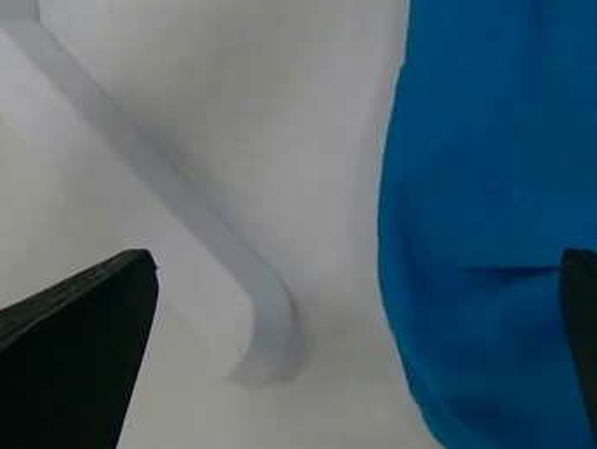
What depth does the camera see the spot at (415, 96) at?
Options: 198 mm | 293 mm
198 mm
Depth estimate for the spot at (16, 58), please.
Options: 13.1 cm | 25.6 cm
25.6 cm
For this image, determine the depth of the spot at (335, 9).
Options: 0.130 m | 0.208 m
0.208 m
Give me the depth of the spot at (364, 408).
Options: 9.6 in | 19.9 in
9.6 in
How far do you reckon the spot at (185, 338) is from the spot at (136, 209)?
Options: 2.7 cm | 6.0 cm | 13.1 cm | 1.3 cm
6.0 cm
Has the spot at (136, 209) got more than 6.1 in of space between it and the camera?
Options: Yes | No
Yes
